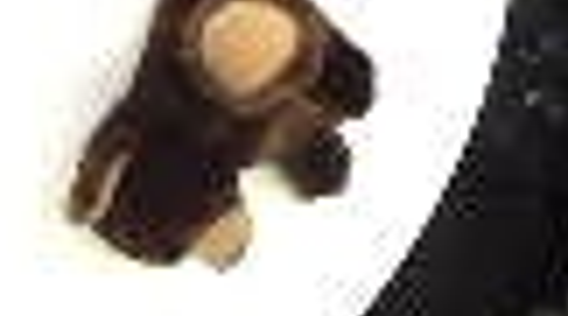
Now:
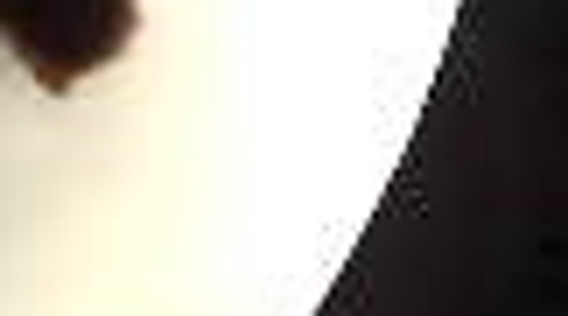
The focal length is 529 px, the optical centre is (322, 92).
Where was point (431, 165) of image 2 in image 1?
hidden
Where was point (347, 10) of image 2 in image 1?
[400, 181]
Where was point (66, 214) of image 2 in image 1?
[277, 254]
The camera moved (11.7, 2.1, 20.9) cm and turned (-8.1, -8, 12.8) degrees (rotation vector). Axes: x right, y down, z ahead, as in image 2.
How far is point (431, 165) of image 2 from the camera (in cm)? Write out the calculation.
Same point in image 1: hidden, so can't triangulate
Estimated depth ≈ 117.4 cm
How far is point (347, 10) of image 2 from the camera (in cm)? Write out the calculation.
Same point in image 1: (400, 181)
Lens distortion: small
With the camera's turn undone = (400, 181) rotated by (8.1, 8, -12.8) degrees = (486, 79)
Shift in x = 486 − 347 = 139 px
Pixels from centre = 486 − 322 = 164 px
Depth = (focal length × move right − pixels from centre × move ahead) / shift = (529 × 11.7 − 164 × 20.9) / 139 = (6189.3 − 3427.6) / 139 = 2761.7 / 139 = 19.9 cm
